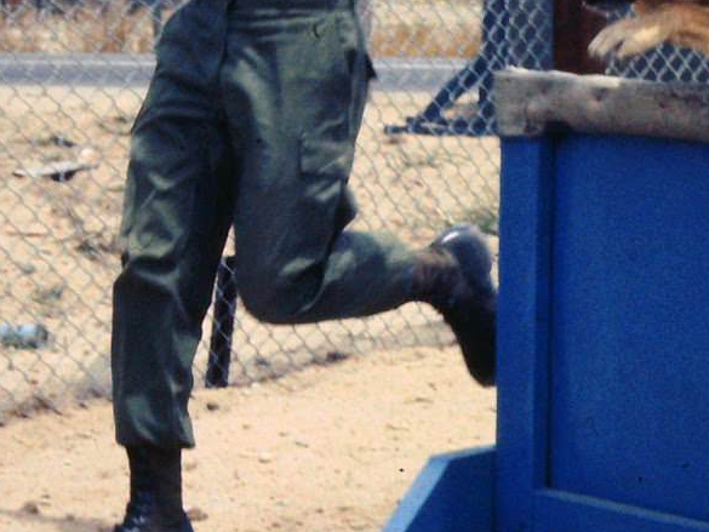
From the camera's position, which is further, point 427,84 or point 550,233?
point 427,84

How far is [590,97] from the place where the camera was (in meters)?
3.19

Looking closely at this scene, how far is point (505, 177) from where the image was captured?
3.32m

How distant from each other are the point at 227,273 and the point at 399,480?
0.96 m

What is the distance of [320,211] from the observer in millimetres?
3298

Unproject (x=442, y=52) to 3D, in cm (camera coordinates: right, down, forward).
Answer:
(76, -183, 1448)

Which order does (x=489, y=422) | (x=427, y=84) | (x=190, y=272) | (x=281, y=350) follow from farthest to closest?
1. (x=427, y=84)
2. (x=281, y=350)
3. (x=489, y=422)
4. (x=190, y=272)

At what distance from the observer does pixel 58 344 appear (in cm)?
561

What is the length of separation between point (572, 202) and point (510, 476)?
0.58 meters

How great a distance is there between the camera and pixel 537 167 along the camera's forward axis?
10.8 feet

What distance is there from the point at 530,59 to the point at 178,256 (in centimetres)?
600

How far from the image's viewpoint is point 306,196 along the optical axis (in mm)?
3275

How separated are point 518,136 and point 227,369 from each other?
77.2 inches

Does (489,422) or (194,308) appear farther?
(489,422)

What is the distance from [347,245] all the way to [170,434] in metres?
0.51

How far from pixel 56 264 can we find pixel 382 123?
402 centimetres

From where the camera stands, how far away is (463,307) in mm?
3742

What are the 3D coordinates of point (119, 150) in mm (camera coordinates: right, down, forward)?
(-1188, -584, 8612)

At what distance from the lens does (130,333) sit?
330 centimetres

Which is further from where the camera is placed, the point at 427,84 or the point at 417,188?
the point at 427,84

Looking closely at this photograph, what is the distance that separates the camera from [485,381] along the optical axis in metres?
3.84

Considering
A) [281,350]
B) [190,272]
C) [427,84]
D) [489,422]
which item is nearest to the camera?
[190,272]

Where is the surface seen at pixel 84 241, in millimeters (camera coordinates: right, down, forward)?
(-1094, -100, 6921)
